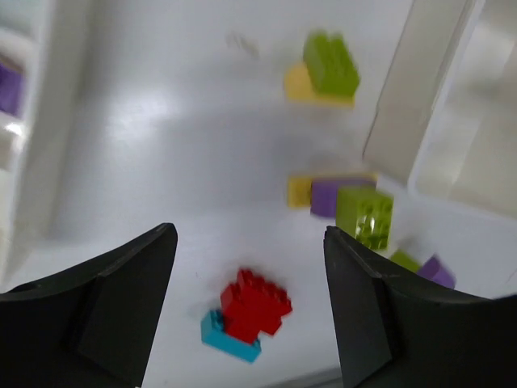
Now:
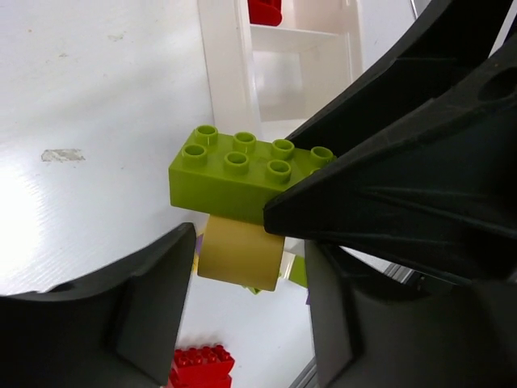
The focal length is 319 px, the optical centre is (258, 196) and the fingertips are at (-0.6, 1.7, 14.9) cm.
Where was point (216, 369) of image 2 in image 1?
[273, 306]
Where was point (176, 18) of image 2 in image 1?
out of view
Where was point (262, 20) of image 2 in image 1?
out of view
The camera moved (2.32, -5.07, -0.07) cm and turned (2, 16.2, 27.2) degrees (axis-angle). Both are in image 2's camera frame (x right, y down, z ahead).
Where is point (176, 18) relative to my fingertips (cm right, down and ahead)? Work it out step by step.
Same point in image 1: out of view, so can't triangulate
Depth by eye: about 31.0 cm
Right of the camera: about -8.1 cm
Down from the camera: about -17.6 cm
From the fingertips = (right, down, depth) - fingertips = (-8.1, -17.6, 31.0) - (-0.6, 1.7, 14.9) = (-7.5, -19.3, 16.1) cm
Would the fingertips close on that exact spot? no
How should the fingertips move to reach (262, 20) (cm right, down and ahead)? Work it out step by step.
Same point in image 1: out of view, so can't triangulate
Depth by eye: about 30.3 cm
Right of the camera: about 0.4 cm
Down from the camera: about -16.9 cm
From the fingertips = (right, down, depth) - fingertips = (0.4, -16.9, 30.3) - (-0.6, 1.7, 14.9) = (1.0, -18.6, 15.4) cm
Would the fingertips close on that exact spot? no
